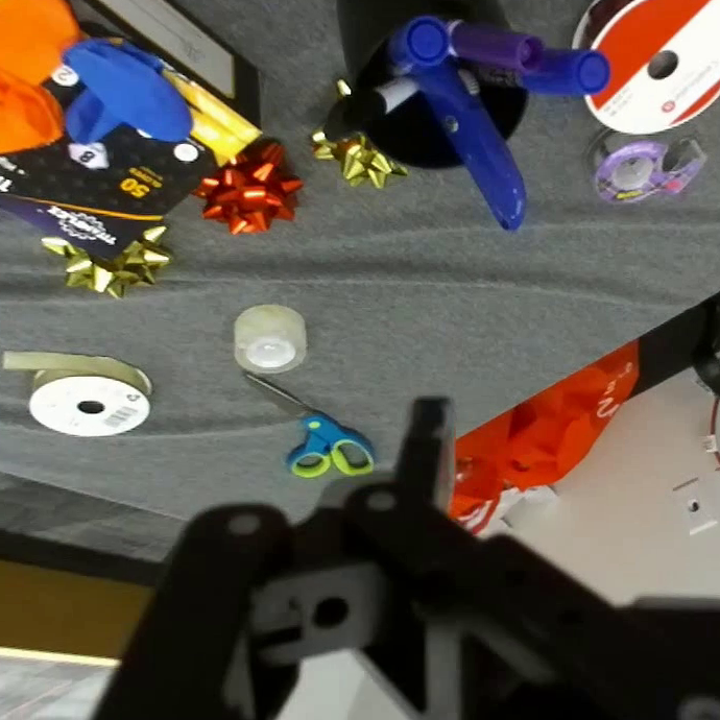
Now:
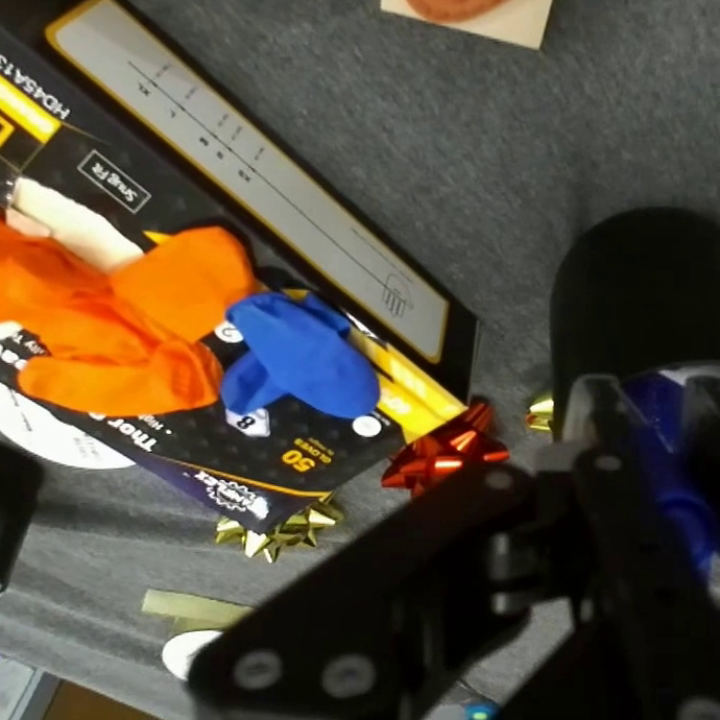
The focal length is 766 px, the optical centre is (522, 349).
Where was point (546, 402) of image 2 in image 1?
[325, 131]
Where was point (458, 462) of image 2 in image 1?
[262, 192]
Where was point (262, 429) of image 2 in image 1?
[101, 162]
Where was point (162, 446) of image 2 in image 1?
[16, 185]
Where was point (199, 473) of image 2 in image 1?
[52, 208]
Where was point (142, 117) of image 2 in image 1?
out of view
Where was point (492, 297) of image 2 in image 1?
[268, 51]
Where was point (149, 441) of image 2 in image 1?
[5, 182]
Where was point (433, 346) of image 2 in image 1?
[228, 87]
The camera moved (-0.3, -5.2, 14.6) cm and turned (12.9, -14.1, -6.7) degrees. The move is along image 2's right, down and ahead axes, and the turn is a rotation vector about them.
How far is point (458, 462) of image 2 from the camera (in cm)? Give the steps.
In image 1: (262, 192)
Lens distortion: small
With the camera's turn undone = (262, 192) rotated by (-12.9, 14.1, 6.7) degrees = (472, 354)
Parallax in y = 354 - 462 = -108 px
Pixels from centre = 354 - 349 = 5 px
Depth = (focal length · move down - pixels from centre · move ahead) / parallax = (766 · (-5.2) - 5 · 14.6) / (-108) = (-3983.2 - 73) / (-108) = -4056.2 / (-108) = 37.6 cm
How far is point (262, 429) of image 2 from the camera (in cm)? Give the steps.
In image 1: (101, 162)
Lens distortion: small
With the camera's turn undone = (101, 162) rotated by (-12.9, 14.1, 6.7) degrees = (342, 316)
Parallax in y = 316 - 429 = -113 px
Pixels from centre = 316 - 349 = -33 px
Depth = (focal length · move down - pixels from centre · move ahead) / parallax = (766 · (-5.2) - (-33) · 14.6) / (-113) = (-3983.2 - (-481.8)) / (-113) = -3501.4 / (-113) = 31.0 cm
